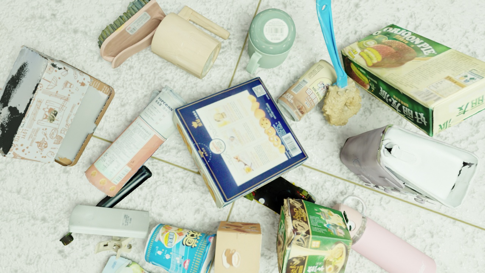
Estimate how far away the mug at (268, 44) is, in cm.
63.4
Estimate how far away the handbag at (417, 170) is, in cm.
57.8
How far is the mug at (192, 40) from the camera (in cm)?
65.6
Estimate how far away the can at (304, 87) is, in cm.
65.3
